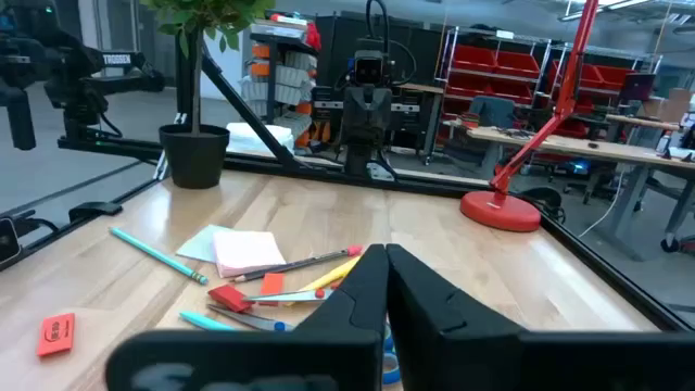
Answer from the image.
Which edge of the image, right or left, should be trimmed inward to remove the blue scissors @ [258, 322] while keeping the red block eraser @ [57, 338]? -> Right
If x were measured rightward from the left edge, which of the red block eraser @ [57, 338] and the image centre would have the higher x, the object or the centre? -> The centre
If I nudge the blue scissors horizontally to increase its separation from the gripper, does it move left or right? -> Left
